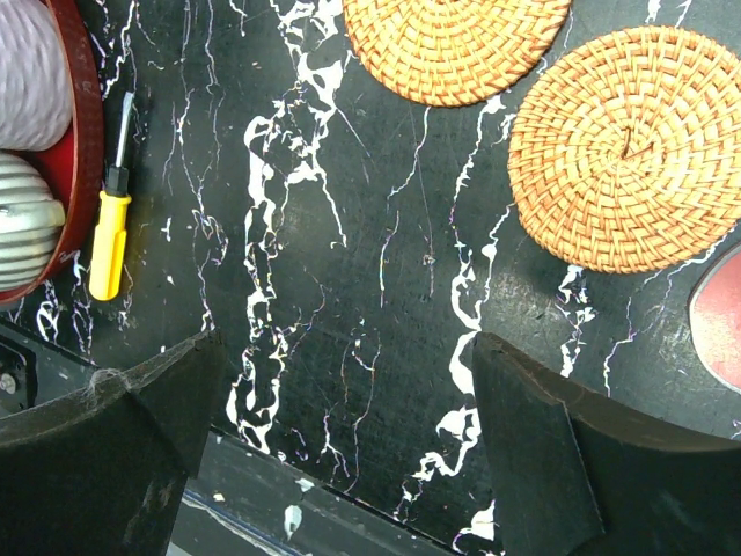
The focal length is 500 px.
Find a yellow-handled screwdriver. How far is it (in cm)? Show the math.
Location: (115, 199)
Edges: (101, 300), (130, 91)
Size in the image = √((130 − 101)² + (300 − 91)²) = 211 px
Real size ≈ 14.7 cm
Depth = focal length × real size / size in the image = 500 × 14.7 / 211 = 34.8 cm
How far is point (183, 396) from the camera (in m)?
0.118
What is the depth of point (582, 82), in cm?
20.9
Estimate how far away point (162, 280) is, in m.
0.349
